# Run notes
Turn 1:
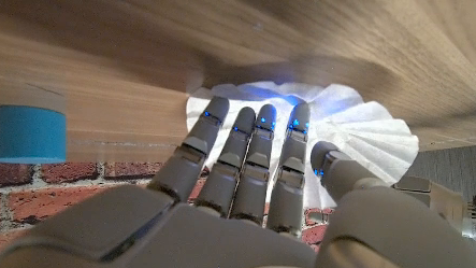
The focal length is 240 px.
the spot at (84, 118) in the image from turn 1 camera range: 238 millimeters
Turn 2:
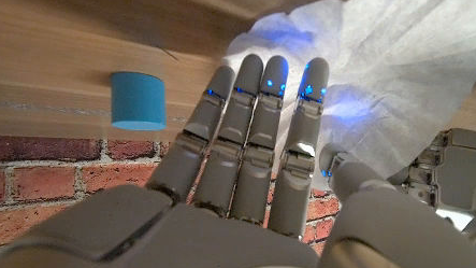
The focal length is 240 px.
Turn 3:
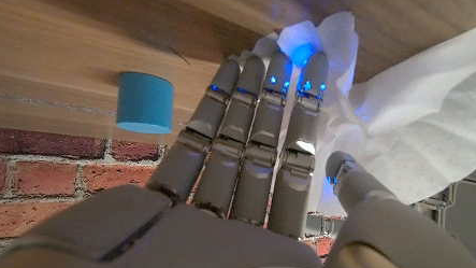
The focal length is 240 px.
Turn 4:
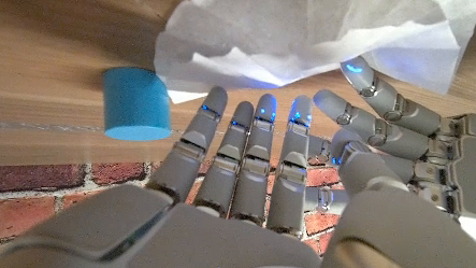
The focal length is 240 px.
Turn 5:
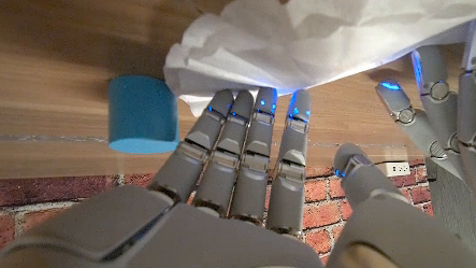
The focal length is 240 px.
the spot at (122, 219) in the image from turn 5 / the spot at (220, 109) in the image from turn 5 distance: 83 millimeters
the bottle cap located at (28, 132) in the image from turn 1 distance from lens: 198 millimeters
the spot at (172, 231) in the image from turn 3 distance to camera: 67 millimeters
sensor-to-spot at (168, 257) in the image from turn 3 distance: 61 millimeters
